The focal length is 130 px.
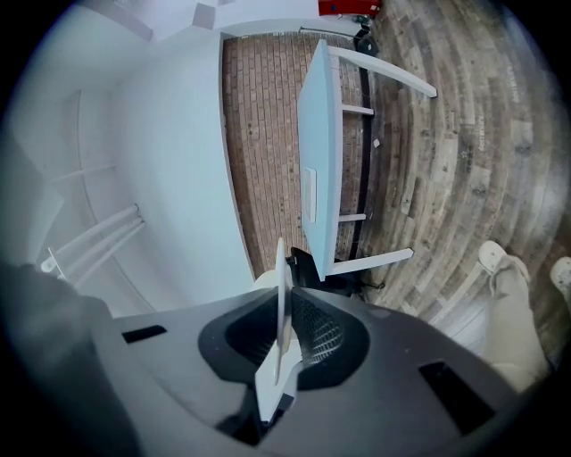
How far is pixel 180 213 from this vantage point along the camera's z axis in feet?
4.26

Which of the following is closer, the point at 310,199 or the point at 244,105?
the point at 310,199

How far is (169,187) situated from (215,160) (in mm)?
654

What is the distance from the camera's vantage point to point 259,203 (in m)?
1.44

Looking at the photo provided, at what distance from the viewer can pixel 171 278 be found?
1735 millimetres

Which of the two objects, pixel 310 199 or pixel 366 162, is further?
pixel 366 162

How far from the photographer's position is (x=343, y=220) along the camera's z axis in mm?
1513

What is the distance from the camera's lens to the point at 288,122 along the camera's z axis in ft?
3.58

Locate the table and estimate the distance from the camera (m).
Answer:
(319, 125), 0.543 m

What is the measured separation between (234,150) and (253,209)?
64.7 centimetres

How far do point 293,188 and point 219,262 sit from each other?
131.5 centimetres

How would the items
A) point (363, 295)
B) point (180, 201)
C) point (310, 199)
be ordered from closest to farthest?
1. point (310, 199)
2. point (180, 201)
3. point (363, 295)

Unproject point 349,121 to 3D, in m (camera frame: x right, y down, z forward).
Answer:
(0.626, -1.048, 1.096)

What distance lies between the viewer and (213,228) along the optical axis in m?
1.40

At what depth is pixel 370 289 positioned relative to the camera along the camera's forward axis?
1.40 m

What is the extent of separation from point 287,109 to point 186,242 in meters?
1.87

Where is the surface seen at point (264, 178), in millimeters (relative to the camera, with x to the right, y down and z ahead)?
(-233, -474, 1324)

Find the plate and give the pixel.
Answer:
[281, 295]

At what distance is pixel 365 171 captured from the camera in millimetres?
1318
